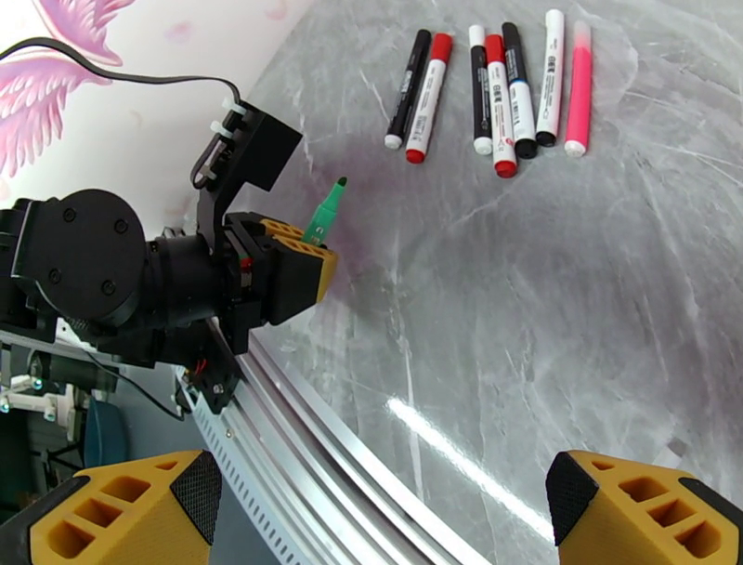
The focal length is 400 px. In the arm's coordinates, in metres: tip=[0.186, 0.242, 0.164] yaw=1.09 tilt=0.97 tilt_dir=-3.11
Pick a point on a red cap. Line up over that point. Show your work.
Red cap: pixel (442, 42)
Going straight down, the gripper lands at: (538, 432)
Gap right in the image ≈ -0.028 m
Gap up in the image ≈ 0.334 m
Image right, in the arm's axes = (cos(yaw), sin(yaw)) = (cos(1.09), sin(1.09)) = (0.462, 0.887)
Image up, in the arm's axes = (-sin(yaw), cos(yaw)) = (-0.887, 0.462)
Move = gap right × image right + gap up × image up = -0.028 × (0.462, 0.887) + 0.334 × (-0.887, 0.462) = (-0.309, 0.129) m
Goal = tip + move = (0.186, 0.242) + (-0.309, 0.129) = (-0.123, 0.371) m
Distance to move = √((-0.309)² + 0.129²) = 0.335 m
Lined up already (within 0.02 m)? 0.335 ≥ 0.02, so no
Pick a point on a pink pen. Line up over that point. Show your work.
Pink pen: pixel (579, 116)
Going straight down, the gripper lands at: (538, 432)
Gap right in the image ≈ 0.064 m
Gap up in the image ≈ 0.197 m
Image right, in the arm's axes = (cos(yaw), sin(yaw)) = (cos(1.09), sin(1.09)) = (0.462, 0.887)
Image up, in the arm's axes = (-sin(yaw), cos(yaw)) = (-0.887, 0.462)
Move = gap right × image right + gap up × image up = 0.064 × (0.462, 0.887) + 0.197 × (-0.887, 0.462) = (-0.145, 0.148) m
Goal = tip + move = (0.186, 0.242) + (-0.145, 0.148) = (0.041, 0.390) m
Distance to move = √((-0.145)² + 0.148²) = 0.207 m
Lined up already (within 0.02 m)? 0.207 ≥ 0.02, so no
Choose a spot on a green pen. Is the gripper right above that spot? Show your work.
Green pen: pixel (326, 213)
Going straight down, the gripper lands at: (538, 432)
Gap right in the image ≈ -0.129 m
Gap up in the image ≈ 0.163 m
Image right, in the arm's axes = (cos(yaw), sin(yaw)) = (cos(1.09), sin(1.09)) = (0.462, 0.887)
Image up, in the arm's axes = (-sin(yaw), cos(yaw)) = (-0.887, 0.462)
Move = gap right × image right + gap up × image up = -0.129 × (0.462, 0.887) + 0.163 × (-0.887, 0.462) = (-0.204, -0.039) m
Goal = tip + move = (0.186, 0.242) + (-0.204, -0.039) = (-0.018, 0.203) m
Distance to move = √((-0.204)² + (-0.039)²) = 0.208 m
Lined up (within 0.02 m)? 0.208 ≥ 0.02, so no
